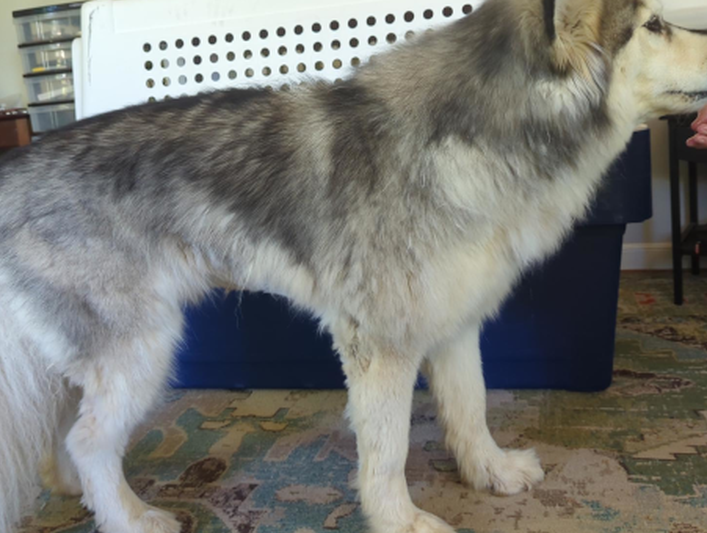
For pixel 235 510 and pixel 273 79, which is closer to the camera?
pixel 235 510

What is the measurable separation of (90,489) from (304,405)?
74 centimetres

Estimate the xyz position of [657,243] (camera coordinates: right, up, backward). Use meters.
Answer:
(1.41, 0.11, -3.22)

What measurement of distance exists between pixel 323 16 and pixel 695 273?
2134 millimetres

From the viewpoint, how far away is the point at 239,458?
5.83 ft

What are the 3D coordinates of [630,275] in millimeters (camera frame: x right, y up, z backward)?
(1272, -37, -3193)

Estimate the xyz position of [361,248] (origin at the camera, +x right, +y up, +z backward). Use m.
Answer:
(0.01, 0.03, -1.23)

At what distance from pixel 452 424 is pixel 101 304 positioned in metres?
0.78

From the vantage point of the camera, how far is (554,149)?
119 centimetres

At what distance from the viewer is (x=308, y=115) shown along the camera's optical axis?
1.32 meters

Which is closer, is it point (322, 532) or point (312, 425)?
point (322, 532)

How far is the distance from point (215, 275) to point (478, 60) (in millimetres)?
683

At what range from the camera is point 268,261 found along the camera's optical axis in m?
1.35

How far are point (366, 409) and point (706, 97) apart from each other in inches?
33.0

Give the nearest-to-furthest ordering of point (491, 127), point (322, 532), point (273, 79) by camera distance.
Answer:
point (491, 127), point (322, 532), point (273, 79)

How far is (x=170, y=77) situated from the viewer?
198 cm

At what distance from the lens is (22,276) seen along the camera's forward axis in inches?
52.3

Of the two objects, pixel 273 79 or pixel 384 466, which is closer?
pixel 384 466

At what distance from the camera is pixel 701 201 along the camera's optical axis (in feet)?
10.3

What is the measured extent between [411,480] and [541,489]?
284mm

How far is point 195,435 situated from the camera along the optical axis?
193 centimetres

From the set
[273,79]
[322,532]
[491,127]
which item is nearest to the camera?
[491,127]

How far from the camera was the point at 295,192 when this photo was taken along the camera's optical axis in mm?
1278
